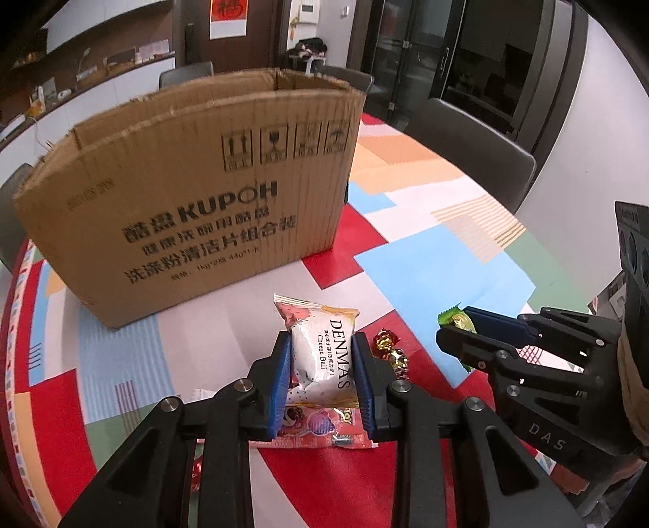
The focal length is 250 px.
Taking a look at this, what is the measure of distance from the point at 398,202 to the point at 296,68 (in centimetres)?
214.5

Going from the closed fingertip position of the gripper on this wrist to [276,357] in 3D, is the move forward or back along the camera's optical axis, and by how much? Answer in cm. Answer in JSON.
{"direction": "back", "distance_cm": 3.2}

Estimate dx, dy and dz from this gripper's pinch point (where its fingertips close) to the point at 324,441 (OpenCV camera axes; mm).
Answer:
(2, 69, 2)

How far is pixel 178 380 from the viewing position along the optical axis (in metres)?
0.152

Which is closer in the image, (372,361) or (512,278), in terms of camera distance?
(372,361)

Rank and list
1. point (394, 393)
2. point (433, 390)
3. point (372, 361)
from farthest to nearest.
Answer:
1. point (433, 390)
2. point (372, 361)
3. point (394, 393)

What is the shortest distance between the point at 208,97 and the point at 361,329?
26.2 cm

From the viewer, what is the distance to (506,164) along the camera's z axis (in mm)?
416

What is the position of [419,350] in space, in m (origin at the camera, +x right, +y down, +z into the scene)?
(0.081, 0.061, 0.188)

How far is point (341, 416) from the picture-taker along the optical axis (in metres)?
0.144

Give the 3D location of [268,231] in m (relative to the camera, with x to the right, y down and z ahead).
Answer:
(-0.039, -0.033, 0.179)

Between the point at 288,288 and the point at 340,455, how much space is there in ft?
0.456

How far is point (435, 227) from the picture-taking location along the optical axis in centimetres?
29.0

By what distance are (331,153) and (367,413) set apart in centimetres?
14.8

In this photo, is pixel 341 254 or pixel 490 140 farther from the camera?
pixel 490 140

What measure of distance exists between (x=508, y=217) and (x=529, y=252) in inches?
3.25

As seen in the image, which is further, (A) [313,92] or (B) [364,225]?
(B) [364,225]

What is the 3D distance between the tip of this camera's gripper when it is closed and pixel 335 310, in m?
0.019

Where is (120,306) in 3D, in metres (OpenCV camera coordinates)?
(-0.156, 0.023, 0.146)

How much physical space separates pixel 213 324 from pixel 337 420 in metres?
0.119

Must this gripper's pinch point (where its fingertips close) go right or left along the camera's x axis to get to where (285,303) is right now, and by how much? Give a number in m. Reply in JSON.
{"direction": "left", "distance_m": 0.021}

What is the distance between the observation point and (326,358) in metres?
0.108

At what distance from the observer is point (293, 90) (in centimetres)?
19.1

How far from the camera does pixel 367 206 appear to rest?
0.297 m

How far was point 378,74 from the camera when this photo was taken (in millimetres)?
1356

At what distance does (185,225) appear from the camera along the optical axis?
135 millimetres

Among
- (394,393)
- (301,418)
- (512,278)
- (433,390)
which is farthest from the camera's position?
(512,278)
